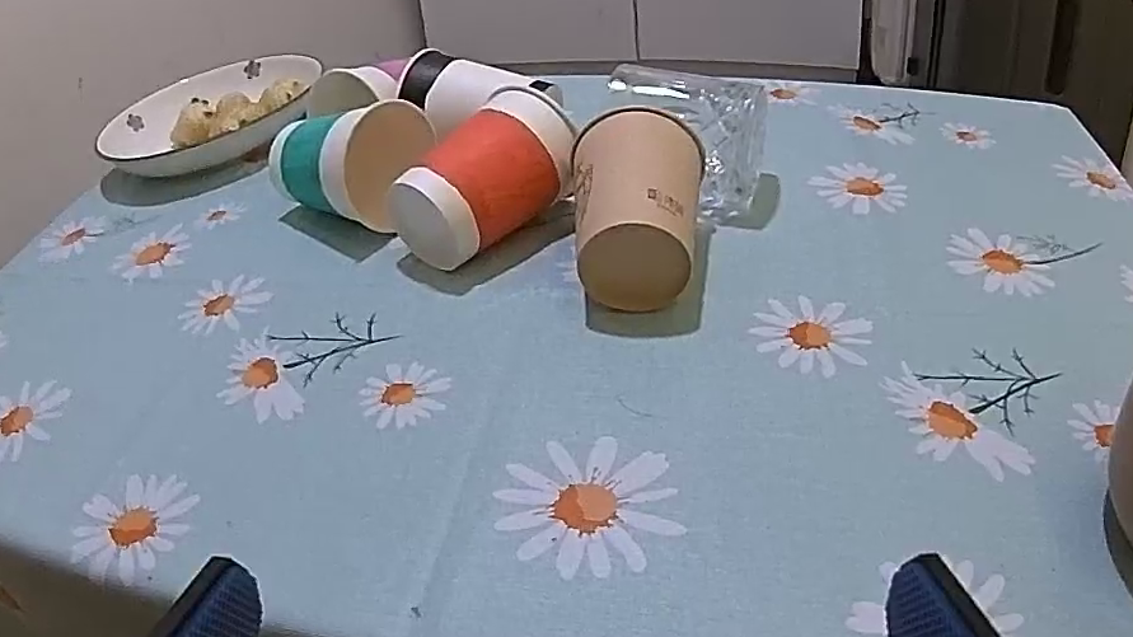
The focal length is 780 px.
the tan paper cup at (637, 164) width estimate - 0.054 meters
